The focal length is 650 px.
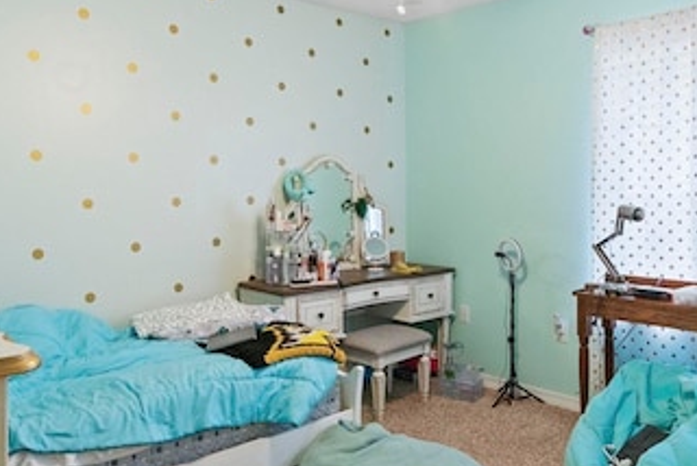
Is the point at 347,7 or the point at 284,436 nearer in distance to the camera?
the point at 284,436

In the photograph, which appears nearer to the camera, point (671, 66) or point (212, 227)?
point (671, 66)

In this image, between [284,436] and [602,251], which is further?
[602,251]

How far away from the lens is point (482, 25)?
400 centimetres

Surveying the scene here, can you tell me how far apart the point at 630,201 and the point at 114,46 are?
2.77m

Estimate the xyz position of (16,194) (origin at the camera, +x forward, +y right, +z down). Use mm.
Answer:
(3031, -1519, -183)

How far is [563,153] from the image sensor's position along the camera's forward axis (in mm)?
3644

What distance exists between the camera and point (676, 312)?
2.90 metres

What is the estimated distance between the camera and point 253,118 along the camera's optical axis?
12.5 ft

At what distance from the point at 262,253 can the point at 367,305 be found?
27.6 inches

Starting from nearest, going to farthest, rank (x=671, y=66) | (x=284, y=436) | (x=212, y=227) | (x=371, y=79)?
(x=284, y=436)
(x=671, y=66)
(x=212, y=227)
(x=371, y=79)

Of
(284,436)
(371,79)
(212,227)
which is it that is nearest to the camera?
(284,436)

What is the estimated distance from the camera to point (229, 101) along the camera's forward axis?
12.2ft

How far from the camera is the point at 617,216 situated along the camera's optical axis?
10.7 feet

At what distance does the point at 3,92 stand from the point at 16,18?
0.35 metres

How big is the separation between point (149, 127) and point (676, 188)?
2.71 meters

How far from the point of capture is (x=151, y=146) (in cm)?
343

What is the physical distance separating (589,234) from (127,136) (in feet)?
8.27

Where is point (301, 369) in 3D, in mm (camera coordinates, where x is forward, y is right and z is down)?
(2728, -188, 556)

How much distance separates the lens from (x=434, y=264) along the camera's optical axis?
4421 mm

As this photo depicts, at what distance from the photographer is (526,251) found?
386 cm

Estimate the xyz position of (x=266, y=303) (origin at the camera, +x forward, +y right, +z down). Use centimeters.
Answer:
(359, -44, 38)

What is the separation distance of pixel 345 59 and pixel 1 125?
6.83ft
